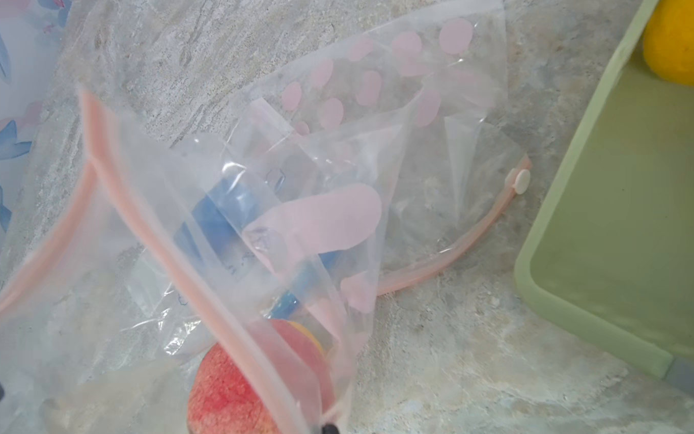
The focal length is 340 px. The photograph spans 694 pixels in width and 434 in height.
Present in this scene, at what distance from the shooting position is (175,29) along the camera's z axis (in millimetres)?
417

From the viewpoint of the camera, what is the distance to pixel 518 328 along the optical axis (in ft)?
0.78

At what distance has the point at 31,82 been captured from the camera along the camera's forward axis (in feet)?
1.69

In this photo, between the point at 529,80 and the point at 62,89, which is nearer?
the point at 529,80

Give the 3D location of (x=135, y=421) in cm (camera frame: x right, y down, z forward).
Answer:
(-20.6, 18.6, 30.4)

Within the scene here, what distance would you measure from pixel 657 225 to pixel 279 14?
0.36m

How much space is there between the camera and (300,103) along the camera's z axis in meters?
0.33

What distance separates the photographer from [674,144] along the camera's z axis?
9.49 inches

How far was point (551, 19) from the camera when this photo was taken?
28.9cm

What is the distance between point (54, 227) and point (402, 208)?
0.41 metres

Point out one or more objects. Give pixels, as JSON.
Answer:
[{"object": "pink peach", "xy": [234, 407]}, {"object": "clear zip-top bag", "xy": [150, 239]}]

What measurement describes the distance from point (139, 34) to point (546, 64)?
456 millimetres

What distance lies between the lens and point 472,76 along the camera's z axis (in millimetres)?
291

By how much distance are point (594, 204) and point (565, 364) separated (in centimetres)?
10.2

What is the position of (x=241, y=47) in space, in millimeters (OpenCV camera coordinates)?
(-115, -168, 376)

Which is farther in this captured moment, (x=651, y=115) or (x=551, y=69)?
(x=551, y=69)

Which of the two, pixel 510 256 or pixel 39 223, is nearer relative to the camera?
pixel 510 256

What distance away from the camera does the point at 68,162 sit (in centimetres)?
42.1
